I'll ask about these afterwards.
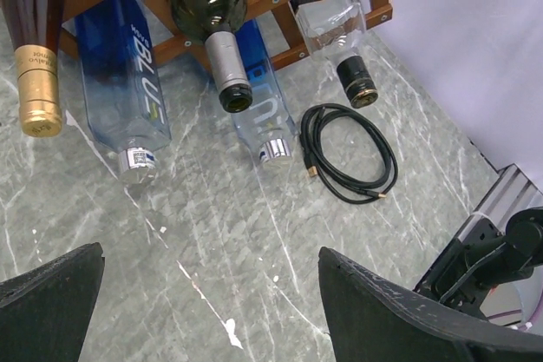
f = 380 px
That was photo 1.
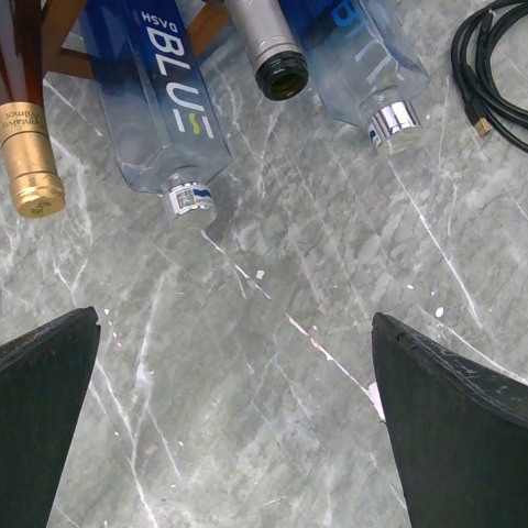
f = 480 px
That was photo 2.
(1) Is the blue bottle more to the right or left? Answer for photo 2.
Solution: right
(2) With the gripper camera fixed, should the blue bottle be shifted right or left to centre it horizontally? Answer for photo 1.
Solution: right
